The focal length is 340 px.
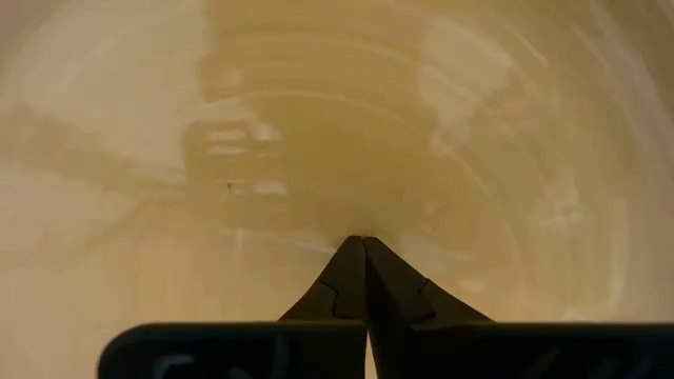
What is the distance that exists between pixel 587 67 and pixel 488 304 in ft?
0.26

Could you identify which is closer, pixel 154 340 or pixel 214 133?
pixel 154 340

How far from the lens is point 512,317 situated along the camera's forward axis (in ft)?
0.38

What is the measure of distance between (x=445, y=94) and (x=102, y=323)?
0.14 metres

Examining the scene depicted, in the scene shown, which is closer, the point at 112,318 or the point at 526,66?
the point at 526,66

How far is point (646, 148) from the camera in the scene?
10.0cm

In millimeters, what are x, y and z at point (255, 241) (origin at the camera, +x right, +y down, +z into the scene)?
(-26, 17, 110)

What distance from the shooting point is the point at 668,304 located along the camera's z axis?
4.41 inches

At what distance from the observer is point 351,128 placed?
10.0 centimetres

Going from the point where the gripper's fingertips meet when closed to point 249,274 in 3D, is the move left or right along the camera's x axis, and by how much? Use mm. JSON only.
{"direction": "left", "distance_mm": 39}

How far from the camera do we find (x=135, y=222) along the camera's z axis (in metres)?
0.11

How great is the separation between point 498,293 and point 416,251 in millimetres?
33

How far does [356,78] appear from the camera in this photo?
0.10 m

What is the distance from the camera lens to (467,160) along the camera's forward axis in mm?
102

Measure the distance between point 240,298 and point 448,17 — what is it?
0.352 feet

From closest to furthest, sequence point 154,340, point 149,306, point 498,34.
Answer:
point 154,340
point 498,34
point 149,306

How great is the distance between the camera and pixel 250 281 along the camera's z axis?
0.375 feet

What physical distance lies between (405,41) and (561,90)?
0.05 metres

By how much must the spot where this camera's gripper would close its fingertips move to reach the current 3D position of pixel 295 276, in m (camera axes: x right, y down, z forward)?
(-0.024, 0.010, 0.004)

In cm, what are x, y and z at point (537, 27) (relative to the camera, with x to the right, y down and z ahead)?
(5.5, -4.4, 9.1)

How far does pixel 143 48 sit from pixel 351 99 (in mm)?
59

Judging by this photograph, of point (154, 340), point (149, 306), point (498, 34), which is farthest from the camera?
point (149, 306)

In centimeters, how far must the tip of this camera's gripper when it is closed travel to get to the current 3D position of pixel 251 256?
3.8

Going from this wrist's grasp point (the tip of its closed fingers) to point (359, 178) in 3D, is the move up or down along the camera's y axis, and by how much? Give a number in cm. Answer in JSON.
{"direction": "up", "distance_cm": 2.2}

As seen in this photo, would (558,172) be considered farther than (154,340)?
Yes

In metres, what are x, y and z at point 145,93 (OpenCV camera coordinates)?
(-0.054, -0.028, 0.097)

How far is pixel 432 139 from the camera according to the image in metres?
0.10
